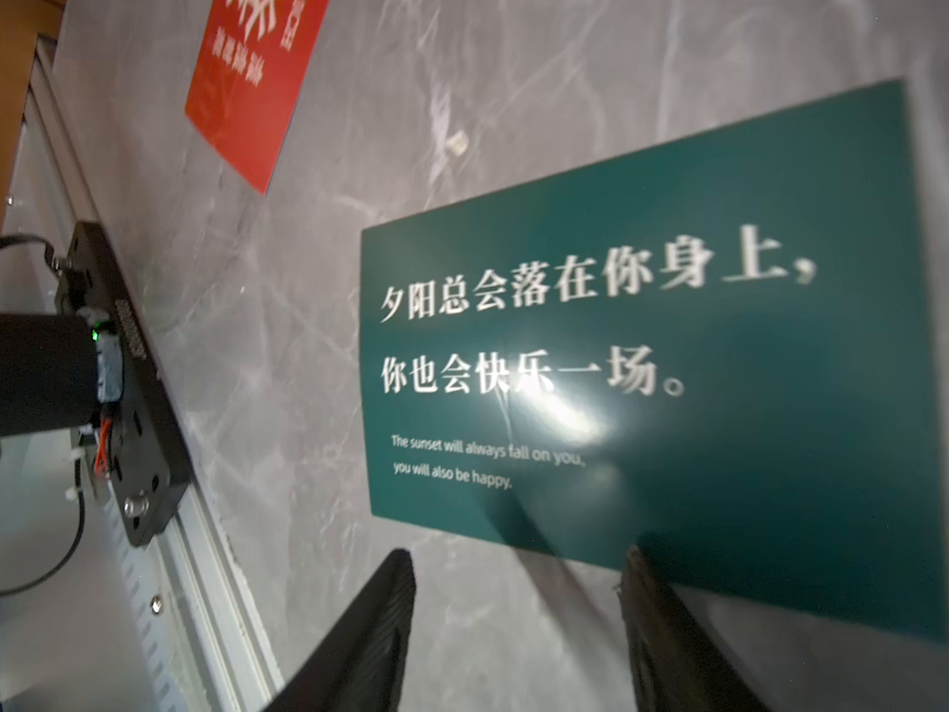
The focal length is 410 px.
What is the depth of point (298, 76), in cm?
16.2
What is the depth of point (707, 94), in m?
0.09
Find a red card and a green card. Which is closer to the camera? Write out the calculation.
Red card: at (266, 18), depth ≈ 17.2 cm
Green card: at (647, 358), depth ≈ 9.6 cm
Depths: 9.6 < 17.2
Closer: green card
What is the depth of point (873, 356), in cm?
7.5
